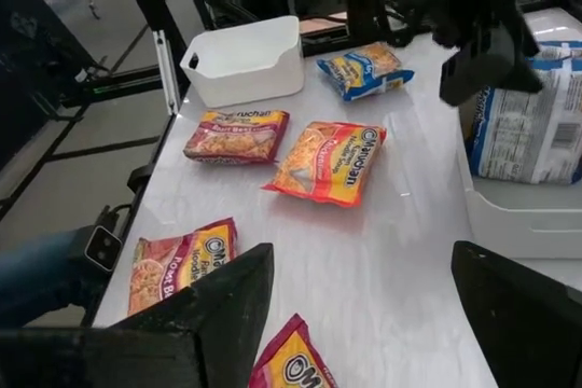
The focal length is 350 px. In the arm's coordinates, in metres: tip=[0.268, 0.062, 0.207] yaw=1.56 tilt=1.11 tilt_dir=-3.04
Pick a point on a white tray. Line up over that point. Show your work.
White tray: pixel (564, 216)
Spot straight below the gripper: below the picture
Gap right in the picture ≈ 0.141 m
Gap up in the picture ≈ 0.107 m
Picture right, in the arm's axes = (cos(yaw), sin(yaw)) = (cos(1.56), sin(1.56)) = (0.011, 1.000)
Picture up, in the arm's axes = (-sin(yaw), cos(yaw)) = (-1.000, 0.011)
Move = gap right × picture right + gap up × picture up = 0.141 × (0.011, 1.000) + 0.107 × (-1.000, 0.011) = (-0.105, 0.142) m
New position = tip + move = (0.268, 0.062) + (-0.105, 0.142) = (0.163, 0.204) m
Length of the move = √((-0.105)² + 0.142²) = 0.177 m
Already lined up (within 0.02 m)? 0.177 ≥ 0.02, so no
